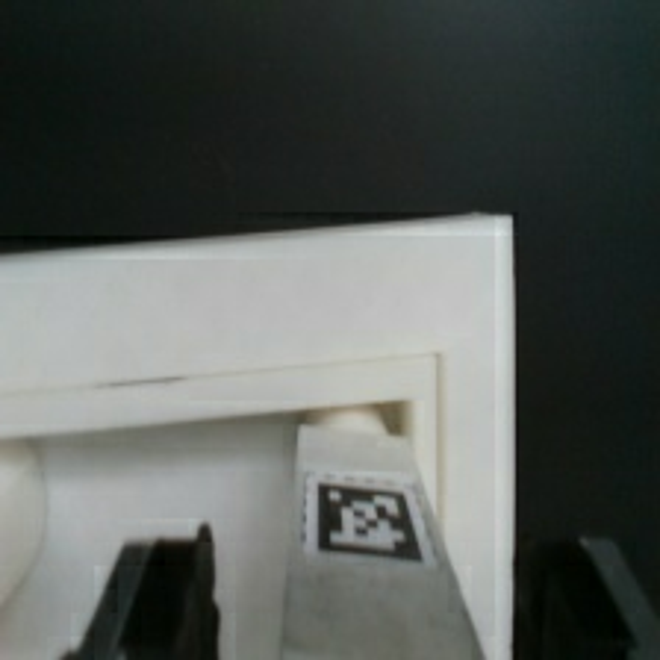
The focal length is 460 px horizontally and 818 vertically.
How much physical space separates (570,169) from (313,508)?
0.117 metres

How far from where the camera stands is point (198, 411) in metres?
0.126

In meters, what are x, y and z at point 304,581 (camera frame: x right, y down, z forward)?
(-0.004, 0.021, 0.068)

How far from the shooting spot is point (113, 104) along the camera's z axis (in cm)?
14.5

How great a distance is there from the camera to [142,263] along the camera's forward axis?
0.122 m

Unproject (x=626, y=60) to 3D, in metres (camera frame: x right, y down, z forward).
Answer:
(0.096, -0.049, 0.153)

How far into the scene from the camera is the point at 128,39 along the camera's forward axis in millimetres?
143

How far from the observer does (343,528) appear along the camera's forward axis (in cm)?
8.9

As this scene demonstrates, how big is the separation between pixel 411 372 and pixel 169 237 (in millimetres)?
80

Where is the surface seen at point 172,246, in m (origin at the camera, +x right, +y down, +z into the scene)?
(-0.043, -0.012, 0.123)

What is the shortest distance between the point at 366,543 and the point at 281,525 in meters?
0.075

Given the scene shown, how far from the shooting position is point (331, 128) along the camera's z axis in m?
0.149

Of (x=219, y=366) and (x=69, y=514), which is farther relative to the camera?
(x=69, y=514)

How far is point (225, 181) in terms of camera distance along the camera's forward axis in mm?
148

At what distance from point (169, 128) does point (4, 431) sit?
66mm

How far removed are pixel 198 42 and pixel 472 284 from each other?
92 mm

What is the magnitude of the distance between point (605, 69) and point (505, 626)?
0.105 meters

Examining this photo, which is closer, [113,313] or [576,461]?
[113,313]

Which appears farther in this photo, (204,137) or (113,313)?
(204,137)

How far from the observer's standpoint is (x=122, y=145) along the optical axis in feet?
0.478

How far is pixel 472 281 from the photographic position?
128mm
